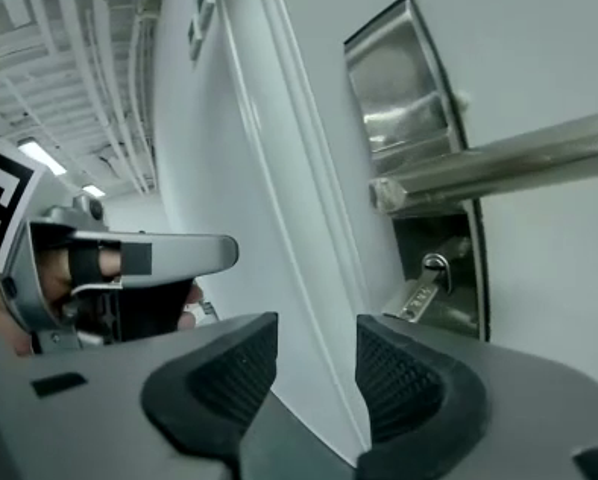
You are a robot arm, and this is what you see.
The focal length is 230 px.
Query: In this image, is point (389, 97) over 30 centimeters away from the camera? Write 1 for yes and 0 for no.
Result: 0
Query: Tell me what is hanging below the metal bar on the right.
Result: A small metal piece with a ring is below the metal bar.
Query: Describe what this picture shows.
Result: A gripper with two ridged fingertips faces a white door or wall with a metal lever and lock fitting, while a hand holds another gripper device on the left under a white ceiling with pipes and lights.
Query: What's the distance from my viewpoint to point (273, 73) in cm? A rough figure will do. Reply in plain English.
Result: Point (273, 73) sits about 23 centimeters away.
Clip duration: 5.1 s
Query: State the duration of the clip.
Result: 5.1 s
Query: Depth-wise, how much farther is the spot at (425, 289) than the handle at (527, 164) in cm? A rough figure will do. Reply in plain English.
Result: The spot at (425, 289) sits 8 centimeters further back.
Query: Check whether the distance from the camera to the spot at (406, 101) is below 6 centimeters. Write 1 for yes and 0 for no.
Result: 0
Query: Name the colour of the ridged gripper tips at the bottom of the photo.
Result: Black
